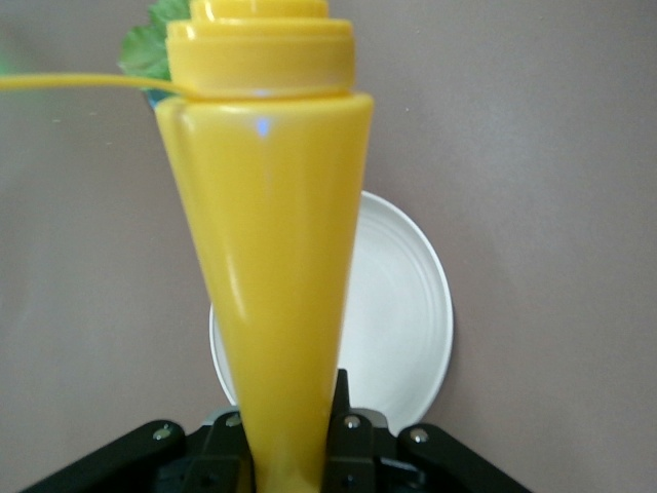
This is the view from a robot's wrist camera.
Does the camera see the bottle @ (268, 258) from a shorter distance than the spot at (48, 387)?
yes

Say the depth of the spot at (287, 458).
10.9 cm

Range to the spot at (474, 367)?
26.3 cm

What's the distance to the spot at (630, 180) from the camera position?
24.7 cm

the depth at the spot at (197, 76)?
8.6 cm

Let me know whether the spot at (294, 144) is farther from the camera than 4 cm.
yes

